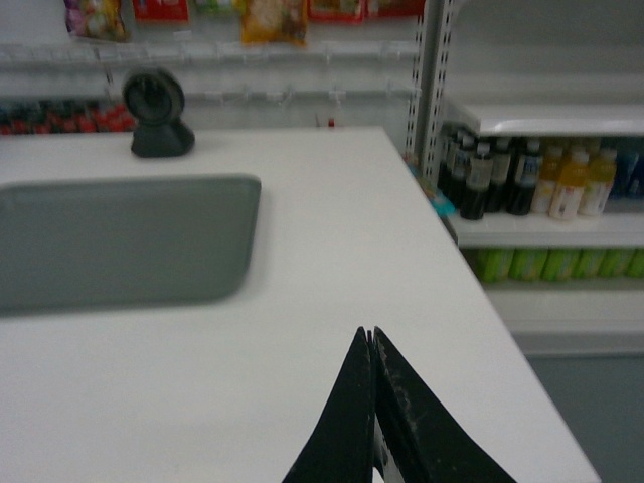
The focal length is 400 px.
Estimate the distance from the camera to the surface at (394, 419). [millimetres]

73 mm

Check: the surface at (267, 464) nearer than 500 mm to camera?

yes

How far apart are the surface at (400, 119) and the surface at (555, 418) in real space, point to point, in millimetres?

1136 mm

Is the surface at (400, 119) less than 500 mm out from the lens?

no

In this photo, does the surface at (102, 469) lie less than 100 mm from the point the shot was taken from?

no

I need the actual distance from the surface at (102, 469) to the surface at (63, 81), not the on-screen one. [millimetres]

1299 mm

